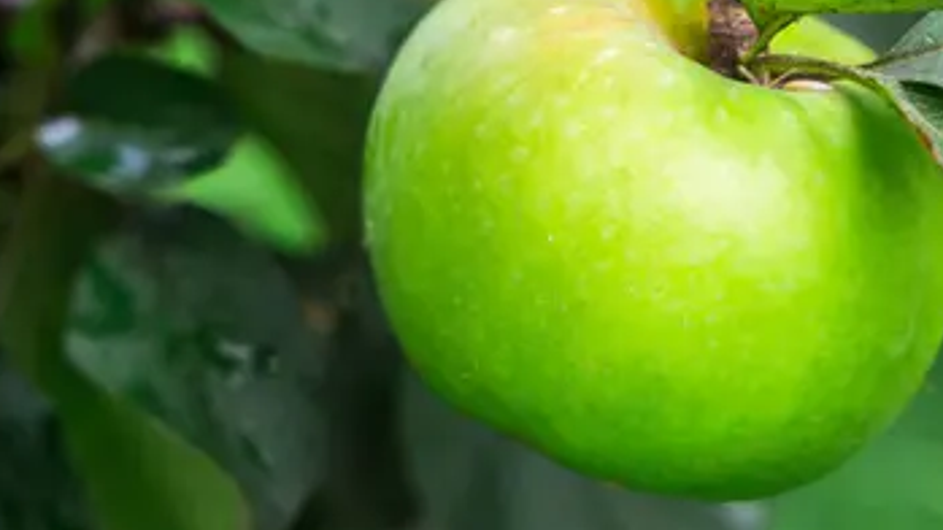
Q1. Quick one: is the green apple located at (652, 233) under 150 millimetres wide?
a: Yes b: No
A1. a: Yes

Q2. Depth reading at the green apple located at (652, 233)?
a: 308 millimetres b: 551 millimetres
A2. a: 308 millimetres

